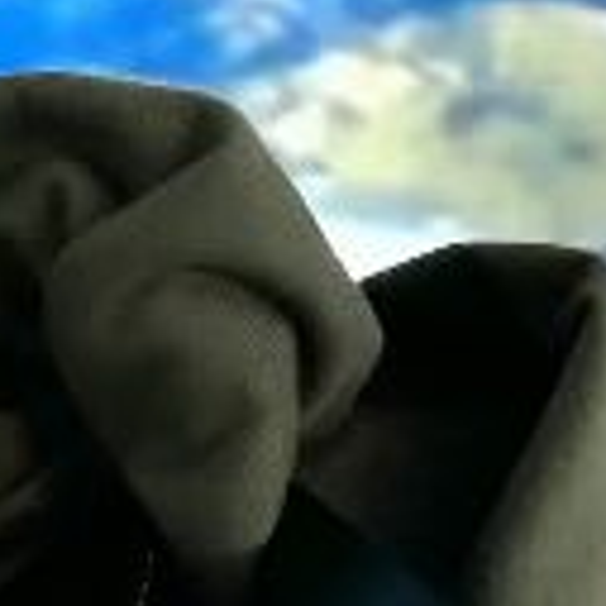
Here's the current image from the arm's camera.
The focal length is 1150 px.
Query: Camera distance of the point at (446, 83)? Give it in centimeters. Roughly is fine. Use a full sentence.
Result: The point at (446, 83) has a depth from the camera of 23cm.
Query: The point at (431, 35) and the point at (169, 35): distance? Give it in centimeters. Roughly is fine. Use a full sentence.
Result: The Euclidean distance from the point at (431, 35) to the point at (169, 35) measures 6cm.
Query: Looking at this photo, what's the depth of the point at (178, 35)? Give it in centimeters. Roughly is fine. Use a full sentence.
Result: The point at (178, 35) sits 21cm from the camera.
